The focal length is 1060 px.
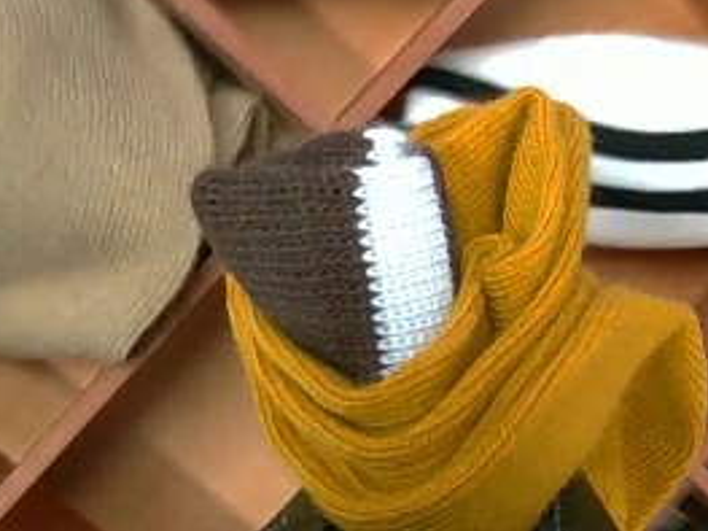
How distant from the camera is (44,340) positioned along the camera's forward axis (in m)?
0.168

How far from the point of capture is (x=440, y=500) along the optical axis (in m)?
0.110

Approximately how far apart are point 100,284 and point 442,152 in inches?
2.59

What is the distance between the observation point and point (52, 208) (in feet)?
0.514

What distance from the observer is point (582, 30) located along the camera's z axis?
0.213 metres

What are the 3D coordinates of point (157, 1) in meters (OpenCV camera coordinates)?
(-0.030, -0.041, 0.173)

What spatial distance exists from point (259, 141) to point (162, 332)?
0.034m

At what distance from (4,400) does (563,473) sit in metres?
0.122

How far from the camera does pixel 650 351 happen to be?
127 mm

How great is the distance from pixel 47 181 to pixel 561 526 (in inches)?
3.55

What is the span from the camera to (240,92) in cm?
17.1

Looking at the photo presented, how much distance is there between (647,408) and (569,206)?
3.2 centimetres

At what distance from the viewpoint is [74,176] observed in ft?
0.510

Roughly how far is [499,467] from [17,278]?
0.279 ft

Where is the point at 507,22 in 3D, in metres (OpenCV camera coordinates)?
(0.030, -0.047, 0.206)

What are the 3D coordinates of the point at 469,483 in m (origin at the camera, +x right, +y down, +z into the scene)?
(0.012, 0.023, 0.111)

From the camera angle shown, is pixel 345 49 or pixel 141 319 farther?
pixel 345 49

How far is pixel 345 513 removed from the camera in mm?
107

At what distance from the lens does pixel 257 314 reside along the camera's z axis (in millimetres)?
117
